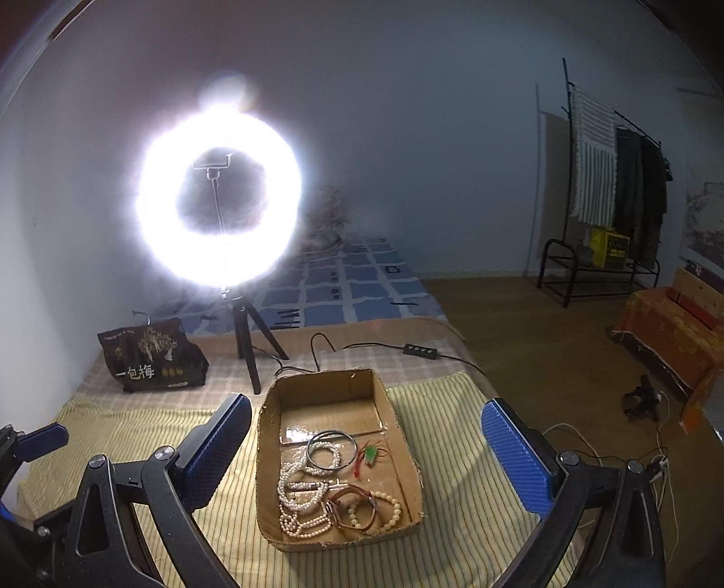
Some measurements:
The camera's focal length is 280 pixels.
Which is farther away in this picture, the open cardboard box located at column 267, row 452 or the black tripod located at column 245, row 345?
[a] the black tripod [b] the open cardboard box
[a] the black tripod

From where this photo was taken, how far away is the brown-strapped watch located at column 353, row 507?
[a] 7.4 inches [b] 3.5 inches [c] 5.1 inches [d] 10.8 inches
[d] 10.8 inches

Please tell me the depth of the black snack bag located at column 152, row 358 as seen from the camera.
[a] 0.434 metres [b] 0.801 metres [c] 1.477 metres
[a] 0.434 metres

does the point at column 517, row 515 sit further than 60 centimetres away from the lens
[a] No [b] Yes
[a] No

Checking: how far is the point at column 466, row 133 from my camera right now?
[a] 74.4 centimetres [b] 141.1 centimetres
[b] 141.1 centimetres

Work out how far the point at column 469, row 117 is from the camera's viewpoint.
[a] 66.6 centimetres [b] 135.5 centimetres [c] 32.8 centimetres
[b] 135.5 centimetres

